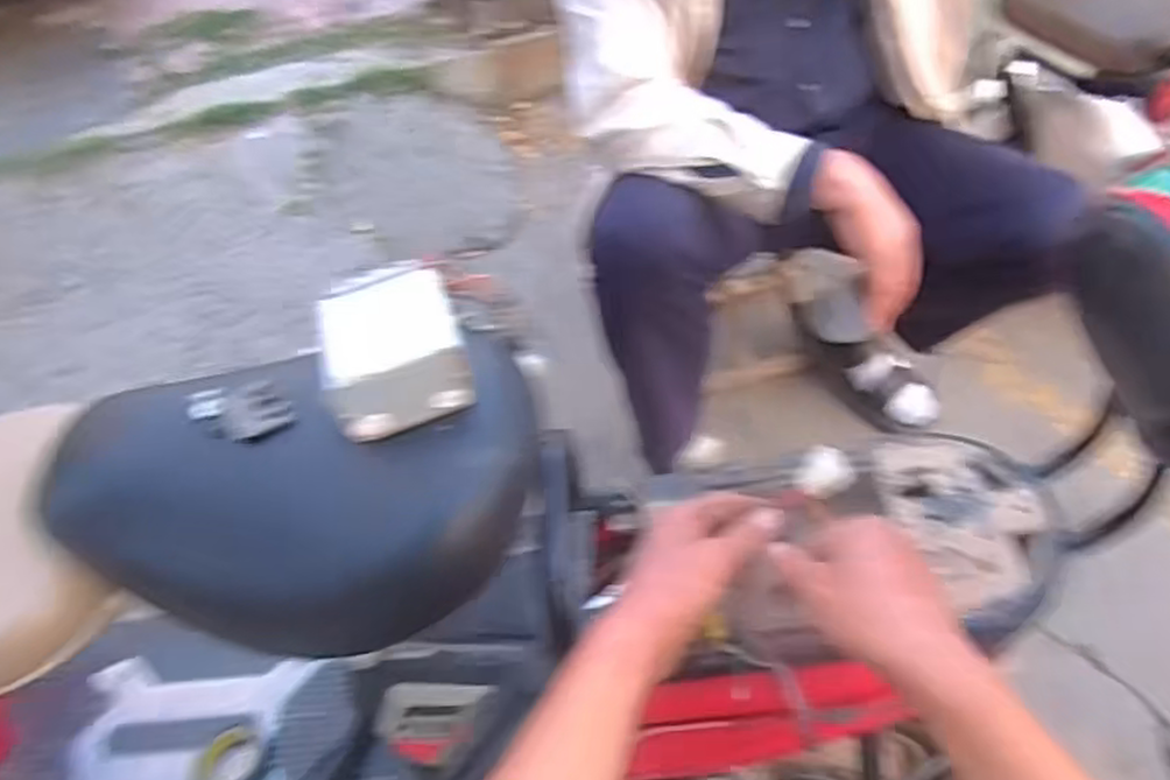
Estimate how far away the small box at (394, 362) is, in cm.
47.6
